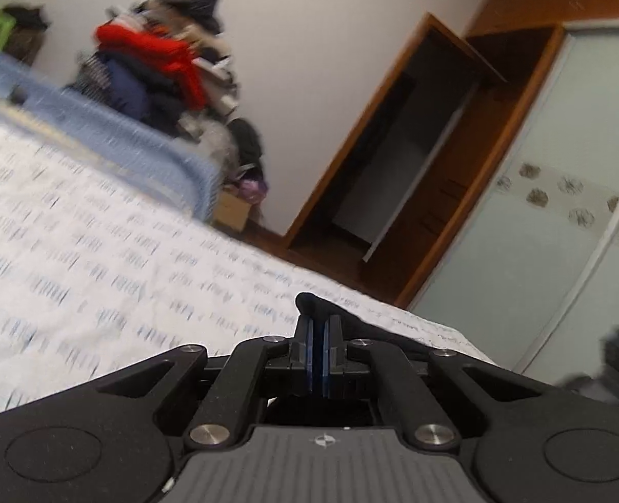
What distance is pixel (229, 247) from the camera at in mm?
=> ~621 mm
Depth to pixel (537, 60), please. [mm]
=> ~1810 mm
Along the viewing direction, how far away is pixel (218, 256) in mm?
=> ~566 mm
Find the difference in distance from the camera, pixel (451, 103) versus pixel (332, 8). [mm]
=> ~1096 mm
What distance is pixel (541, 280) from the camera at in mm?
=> ~1178 mm
